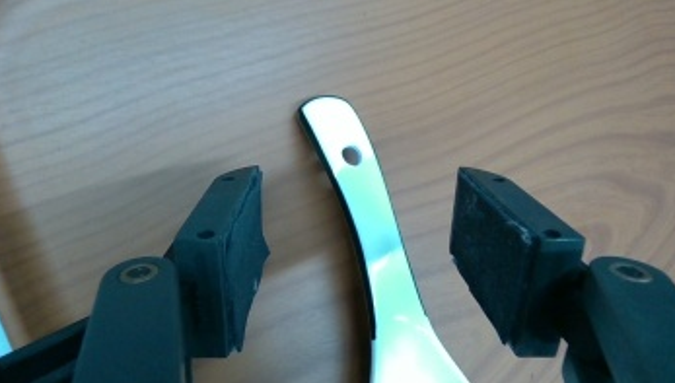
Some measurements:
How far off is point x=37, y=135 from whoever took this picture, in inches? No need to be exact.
4 in, roughly.
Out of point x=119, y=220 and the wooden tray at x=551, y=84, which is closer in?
point x=119, y=220
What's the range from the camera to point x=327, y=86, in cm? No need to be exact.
Its depth is about 13 cm.
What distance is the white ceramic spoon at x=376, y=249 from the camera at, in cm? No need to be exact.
That's 12 cm.
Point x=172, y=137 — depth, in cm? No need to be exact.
It's roughly 10 cm from the lens.
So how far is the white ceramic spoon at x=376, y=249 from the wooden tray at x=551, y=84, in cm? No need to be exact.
About 11 cm apart.
